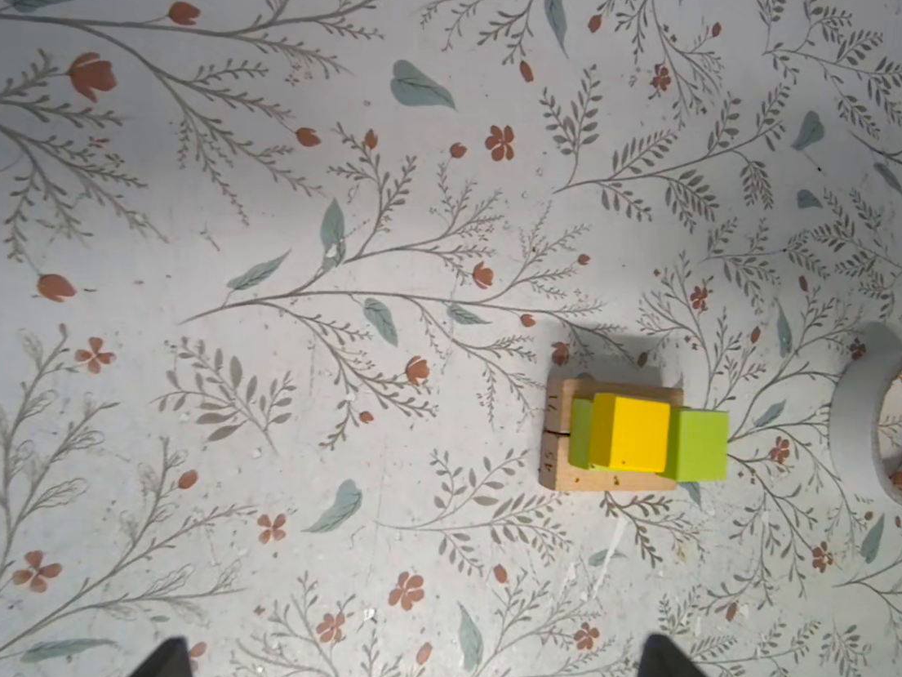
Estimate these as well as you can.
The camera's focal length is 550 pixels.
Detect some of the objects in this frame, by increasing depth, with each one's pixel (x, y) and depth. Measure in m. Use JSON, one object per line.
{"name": "yellow block", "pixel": [628, 434], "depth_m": 0.238}
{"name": "green block", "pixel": [698, 443], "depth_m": 0.251}
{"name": "green block", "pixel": [580, 425], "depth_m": 0.255}
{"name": "wooden block", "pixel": [557, 473], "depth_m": 0.262}
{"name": "wooden block", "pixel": [561, 391], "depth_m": 0.264}

